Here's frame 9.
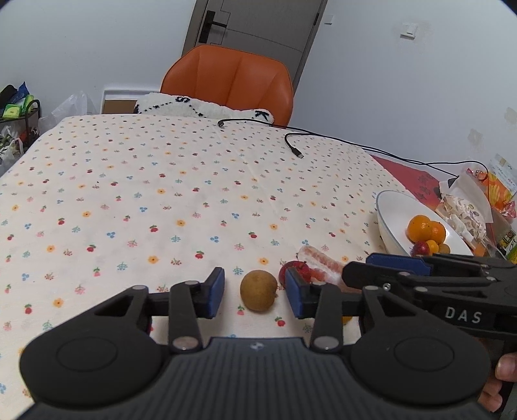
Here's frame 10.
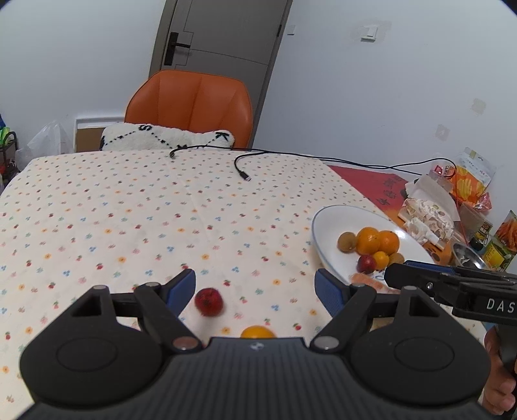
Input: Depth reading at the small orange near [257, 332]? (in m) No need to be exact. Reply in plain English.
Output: As far as I can tell, the small orange near [257, 332] is 0.17 m from the camera.
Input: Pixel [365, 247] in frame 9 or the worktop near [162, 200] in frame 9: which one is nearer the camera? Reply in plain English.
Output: Looking at pixel [365, 247] in frame 9 and the worktop near [162, 200] in frame 9, the camera sits closer to the worktop near [162, 200] in frame 9.
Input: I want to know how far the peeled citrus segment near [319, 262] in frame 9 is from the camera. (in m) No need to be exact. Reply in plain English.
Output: Looking through the camera, the peeled citrus segment near [319, 262] in frame 9 is about 0.19 m away.
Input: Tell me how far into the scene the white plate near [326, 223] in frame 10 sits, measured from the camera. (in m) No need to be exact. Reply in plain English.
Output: From the lens, the white plate near [326, 223] in frame 10 is about 0.31 m away.
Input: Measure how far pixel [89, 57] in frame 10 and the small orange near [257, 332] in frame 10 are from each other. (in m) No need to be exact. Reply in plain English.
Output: distance from pixel [89, 57] in frame 10 to the small orange near [257, 332] in frame 10 is roughly 1.71 m
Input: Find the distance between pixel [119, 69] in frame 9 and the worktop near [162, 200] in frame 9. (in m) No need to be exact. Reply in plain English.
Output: Taking depth into account, pixel [119, 69] in frame 9 and the worktop near [162, 200] in frame 9 are 1.53 m apart.
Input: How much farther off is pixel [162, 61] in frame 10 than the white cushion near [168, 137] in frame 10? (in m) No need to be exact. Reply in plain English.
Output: Compared with the white cushion near [168, 137] in frame 10, pixel [162, 61] in frame 10 is farther from the lens by 0.49 m.
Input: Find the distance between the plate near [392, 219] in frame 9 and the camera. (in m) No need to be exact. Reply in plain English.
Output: The plate near [392, 219] in frame 9 lies at roughly 0.30 m from the camera.
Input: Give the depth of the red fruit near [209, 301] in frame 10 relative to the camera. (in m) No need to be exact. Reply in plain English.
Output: Relative to the camera, the red fruit near [209, 301] in frame 10 sits at a depth of 0.19 m.
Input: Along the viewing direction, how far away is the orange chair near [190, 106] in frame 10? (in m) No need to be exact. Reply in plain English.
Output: As far as I can tell, the orange chair near [190, 106] in frame 10 is 0.83 m from the camera.
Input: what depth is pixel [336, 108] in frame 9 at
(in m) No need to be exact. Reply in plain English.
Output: From where the picture was taken, pixel [336, 108] in frame 9 is about 1.31 m away.
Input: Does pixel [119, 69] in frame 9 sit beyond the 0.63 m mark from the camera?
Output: yes
